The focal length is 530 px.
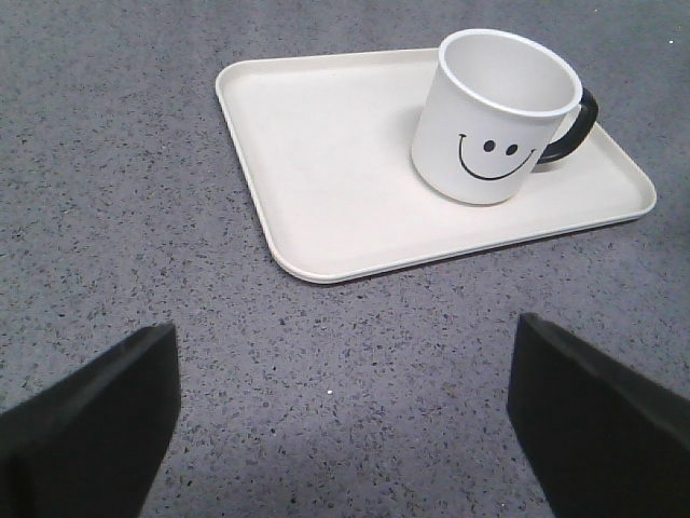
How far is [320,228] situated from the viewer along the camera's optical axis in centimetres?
34.5

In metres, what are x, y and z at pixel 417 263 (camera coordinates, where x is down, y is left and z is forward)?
(0.018, -0.045, 0.332)

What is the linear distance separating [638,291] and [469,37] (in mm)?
203

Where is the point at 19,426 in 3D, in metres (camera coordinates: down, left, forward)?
(0.024, 0.041, 0.067)

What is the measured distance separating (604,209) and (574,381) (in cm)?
35.1

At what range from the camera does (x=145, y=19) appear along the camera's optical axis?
0.464 metres

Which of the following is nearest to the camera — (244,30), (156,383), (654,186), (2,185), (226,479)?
(156,383)

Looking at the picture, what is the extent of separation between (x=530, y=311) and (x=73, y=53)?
39.1 cm

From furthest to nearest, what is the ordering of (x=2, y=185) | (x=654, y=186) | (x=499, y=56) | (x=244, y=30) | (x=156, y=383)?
1. (x=244, y=30)
2. (x=654, y=186)
3. (x=499, y=56)
4. (x=2, y=185)
5. (x=156, y=383)

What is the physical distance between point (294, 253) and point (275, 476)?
0.424ft

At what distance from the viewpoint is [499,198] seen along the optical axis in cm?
36.9

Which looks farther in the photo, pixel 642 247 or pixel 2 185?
pixel 642 247

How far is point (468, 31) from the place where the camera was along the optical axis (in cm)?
35.2

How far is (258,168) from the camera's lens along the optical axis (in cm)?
37.0

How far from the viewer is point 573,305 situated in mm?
339

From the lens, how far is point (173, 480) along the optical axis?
241 millimetres

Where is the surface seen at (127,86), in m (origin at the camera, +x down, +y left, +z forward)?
(-0.113, 0.166, 0.405)

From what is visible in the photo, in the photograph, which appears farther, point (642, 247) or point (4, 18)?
point (4, 18)

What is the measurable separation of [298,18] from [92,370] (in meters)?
0.478

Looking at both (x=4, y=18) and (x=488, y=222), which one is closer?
(x=488, y=222)

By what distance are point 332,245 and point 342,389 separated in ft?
0.309

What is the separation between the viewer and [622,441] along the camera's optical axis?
0.247 ft

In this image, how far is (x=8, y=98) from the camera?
0.376 meters
